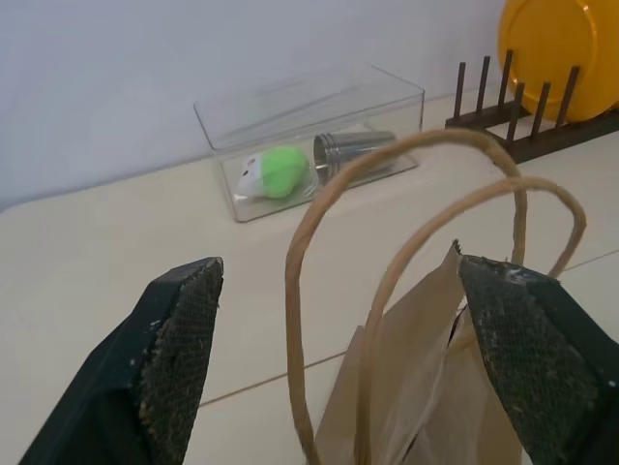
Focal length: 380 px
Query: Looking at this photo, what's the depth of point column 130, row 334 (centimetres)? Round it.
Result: 7 centimetres
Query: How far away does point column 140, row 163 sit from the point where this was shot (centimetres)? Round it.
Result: 55 centimetres
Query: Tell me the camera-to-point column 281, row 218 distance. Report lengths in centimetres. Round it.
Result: 42 centimetres
